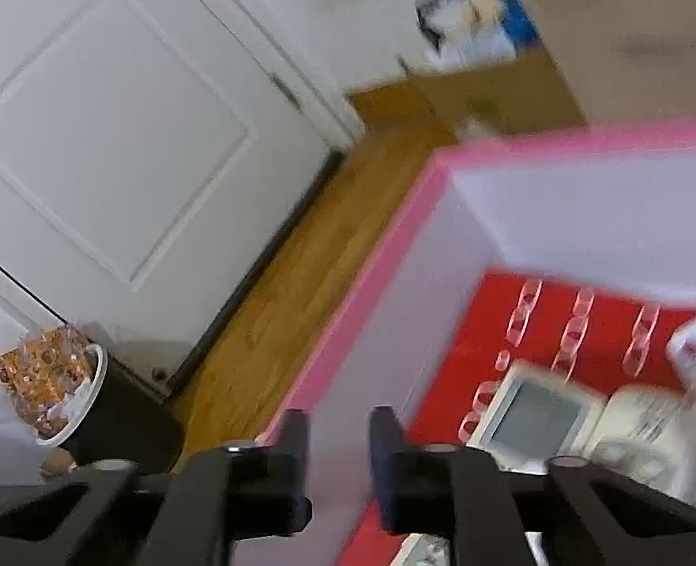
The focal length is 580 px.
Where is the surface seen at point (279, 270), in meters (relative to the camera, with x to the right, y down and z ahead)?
(-0.159, -0.028, 1.354)

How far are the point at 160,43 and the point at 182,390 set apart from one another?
0.800m

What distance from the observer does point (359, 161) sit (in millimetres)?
1456

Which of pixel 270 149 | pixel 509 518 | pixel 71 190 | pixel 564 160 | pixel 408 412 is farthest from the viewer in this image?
pixel 270 149

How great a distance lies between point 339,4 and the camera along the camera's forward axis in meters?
1.250

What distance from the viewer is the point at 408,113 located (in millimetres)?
1431

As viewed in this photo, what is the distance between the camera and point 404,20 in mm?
1190

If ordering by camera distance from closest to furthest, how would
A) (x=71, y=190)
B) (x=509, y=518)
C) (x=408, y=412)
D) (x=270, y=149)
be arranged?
1. (x=509, y=518)
2. (x=408, y=412)
3. (x=71, y=190)
4. (x=270, y=149)

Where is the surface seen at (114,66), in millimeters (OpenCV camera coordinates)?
(-508, -478, 1153)

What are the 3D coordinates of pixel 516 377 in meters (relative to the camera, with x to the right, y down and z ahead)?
(0.082, 0.046, 0.276)

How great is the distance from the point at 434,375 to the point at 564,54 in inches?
18.18

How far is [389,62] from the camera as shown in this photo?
1339mm

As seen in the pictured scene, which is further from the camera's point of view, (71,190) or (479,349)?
(71,190)

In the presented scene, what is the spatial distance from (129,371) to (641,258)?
1.149m

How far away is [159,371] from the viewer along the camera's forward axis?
1259 mm

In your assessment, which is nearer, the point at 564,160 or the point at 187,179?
the point at 564,160

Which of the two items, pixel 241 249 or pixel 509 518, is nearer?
pixel 509 518

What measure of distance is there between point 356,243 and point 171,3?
718mm

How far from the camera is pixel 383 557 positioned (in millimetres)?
262

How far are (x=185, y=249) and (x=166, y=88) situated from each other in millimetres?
372

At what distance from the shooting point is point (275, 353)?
1.142 metres

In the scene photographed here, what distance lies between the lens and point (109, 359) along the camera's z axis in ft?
3.632

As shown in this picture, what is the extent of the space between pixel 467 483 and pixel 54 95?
1245 millimetres
